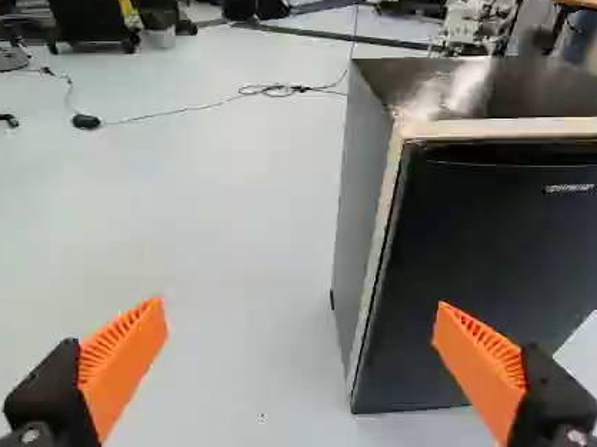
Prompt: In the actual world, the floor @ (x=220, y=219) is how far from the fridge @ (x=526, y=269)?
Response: They're about 1243 mm apart.

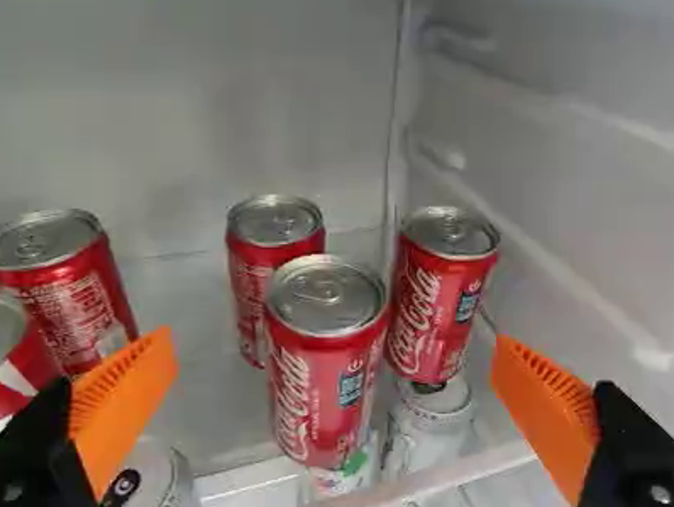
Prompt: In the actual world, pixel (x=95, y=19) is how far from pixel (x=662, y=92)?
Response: They're about 368 mm apart.

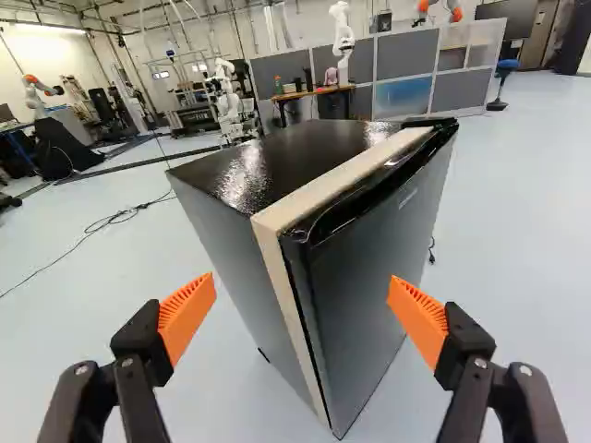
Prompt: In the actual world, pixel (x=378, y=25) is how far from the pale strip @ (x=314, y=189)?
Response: They're about 3883 mm apart.

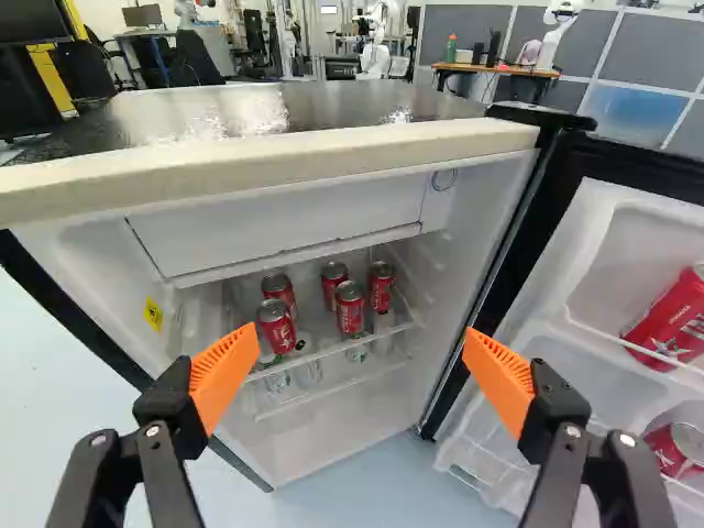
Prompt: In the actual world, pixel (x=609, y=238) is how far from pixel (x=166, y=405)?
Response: They're about 361 mm apart.

